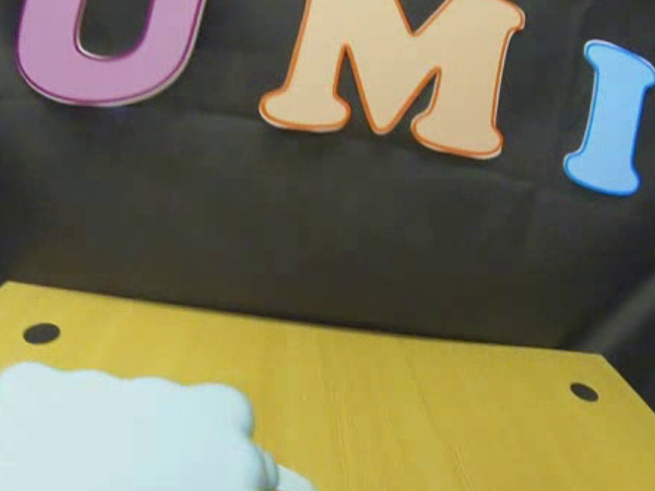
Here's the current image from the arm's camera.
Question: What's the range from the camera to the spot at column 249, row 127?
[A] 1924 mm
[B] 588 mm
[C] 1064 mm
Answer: B

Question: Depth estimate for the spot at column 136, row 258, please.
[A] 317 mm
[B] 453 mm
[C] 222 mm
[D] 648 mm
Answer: D

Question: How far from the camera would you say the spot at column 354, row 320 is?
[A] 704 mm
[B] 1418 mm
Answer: A

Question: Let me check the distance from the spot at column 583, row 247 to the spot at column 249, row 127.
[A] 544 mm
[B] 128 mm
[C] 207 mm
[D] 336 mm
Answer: A

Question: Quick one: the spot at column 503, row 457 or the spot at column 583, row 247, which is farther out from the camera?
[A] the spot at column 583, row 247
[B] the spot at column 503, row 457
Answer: A

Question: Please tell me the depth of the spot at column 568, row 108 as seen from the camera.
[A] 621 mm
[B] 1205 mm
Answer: A

